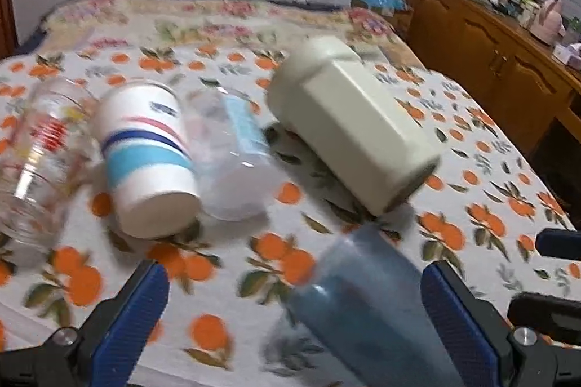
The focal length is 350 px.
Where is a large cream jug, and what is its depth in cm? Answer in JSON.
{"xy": [356, 128], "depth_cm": 23.8}
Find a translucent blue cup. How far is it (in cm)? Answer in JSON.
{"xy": [370, 322], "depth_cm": 14.7}
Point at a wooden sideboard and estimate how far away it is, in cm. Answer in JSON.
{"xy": [497, 60], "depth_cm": 137.4}
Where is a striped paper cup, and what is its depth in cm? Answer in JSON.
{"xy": [147, 161], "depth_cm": 18.4}
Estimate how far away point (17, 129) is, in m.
0.171
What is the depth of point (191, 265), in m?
0.204
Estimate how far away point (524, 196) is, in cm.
33.9
